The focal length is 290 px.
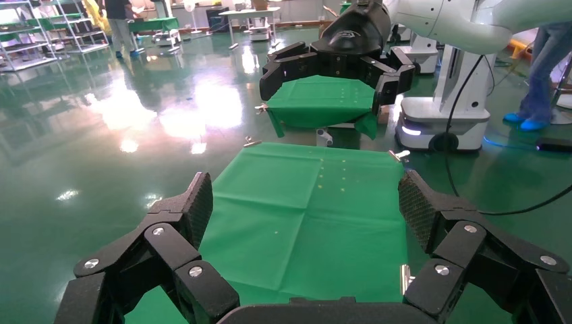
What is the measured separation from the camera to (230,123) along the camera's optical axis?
109.20 inches

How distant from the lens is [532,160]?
6.258 feet

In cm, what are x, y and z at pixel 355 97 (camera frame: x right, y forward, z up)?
(33.8, 145.1, 33.6)

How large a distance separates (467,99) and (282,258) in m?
1.689

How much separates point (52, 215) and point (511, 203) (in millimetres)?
2624

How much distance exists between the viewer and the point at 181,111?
2.999 metres

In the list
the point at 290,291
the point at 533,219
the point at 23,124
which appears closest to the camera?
the point at 290,291

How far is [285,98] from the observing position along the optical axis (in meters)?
1.437

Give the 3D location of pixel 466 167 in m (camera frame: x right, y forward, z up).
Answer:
(1.137, 1.845, -0.010)

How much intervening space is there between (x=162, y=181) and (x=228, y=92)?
1.710 metres

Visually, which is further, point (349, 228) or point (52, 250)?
point (52, 250)

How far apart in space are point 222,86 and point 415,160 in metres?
2.544

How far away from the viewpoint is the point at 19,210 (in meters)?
1.792

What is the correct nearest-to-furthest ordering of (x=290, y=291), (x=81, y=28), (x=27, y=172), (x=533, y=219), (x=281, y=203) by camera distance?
1. (x=290, y=291)
2. (x=281, y=203)
3. (x=533, y=219)
4. (x=27, y=172)
5. (x=81, y=28)

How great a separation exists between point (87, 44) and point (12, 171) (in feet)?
15.317

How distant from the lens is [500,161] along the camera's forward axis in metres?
1.889

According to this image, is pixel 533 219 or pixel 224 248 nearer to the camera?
pixel 224 248

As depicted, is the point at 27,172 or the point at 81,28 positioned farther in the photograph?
the point at 81,28

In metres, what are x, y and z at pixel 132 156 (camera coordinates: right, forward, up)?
(-1.211, 2.295, 0.068)

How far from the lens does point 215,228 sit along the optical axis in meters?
0.739

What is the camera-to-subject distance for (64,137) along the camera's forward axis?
2577 mm

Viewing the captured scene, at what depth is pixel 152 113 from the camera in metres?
2.965

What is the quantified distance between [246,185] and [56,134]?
2646 millimetres
